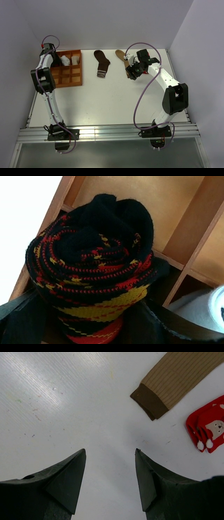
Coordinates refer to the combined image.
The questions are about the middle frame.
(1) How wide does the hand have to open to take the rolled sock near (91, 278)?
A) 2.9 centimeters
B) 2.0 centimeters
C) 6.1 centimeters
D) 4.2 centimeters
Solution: C) 6.1 centimeters
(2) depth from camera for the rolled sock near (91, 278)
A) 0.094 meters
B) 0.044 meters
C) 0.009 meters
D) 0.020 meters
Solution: A) 0.094 meters
